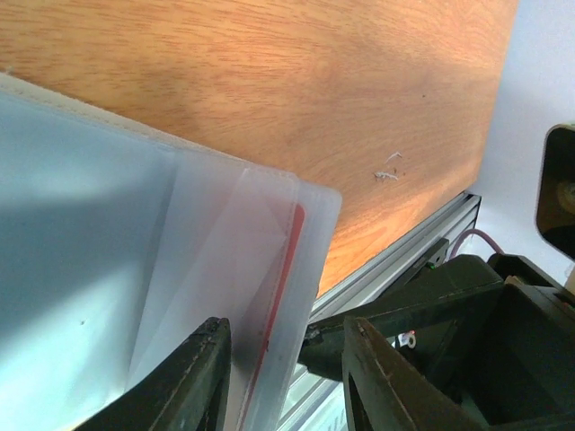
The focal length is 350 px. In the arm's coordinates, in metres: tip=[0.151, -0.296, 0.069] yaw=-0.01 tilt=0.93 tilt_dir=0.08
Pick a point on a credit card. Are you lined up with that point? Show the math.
Credit card: at (286, 270)
Going straight down, the gripper lands at: (270, 328)
Gap right in the picture ~ 0.007 m
Gap up in the picture ~ 0.016 m
Picture right, in the arm's axes = (cos(yaw), sin(yaw)) = (cos(-0.01), sin(-0.01)) = (1.000, -0.010)
Picture up, in the arm's axes = (-sin(yaw), cos(yaw)) = (0.010, 1.000)
Move = gap right * picture right + gap up * picture up = 0.007 * (1.000, -0.010) + 0.016 * (0.010, 1.000) = (0.007, 0.016) m
Target = tip + move = (0.151, -0.296) + (0.007, 0.016) = (0.158, -0.280) m
Length of the move = sqrt(0.007**2 + 0.016**2) = 0.017 m
Lined up (within 0.02 m)? 0.017 < 0.02, so yes
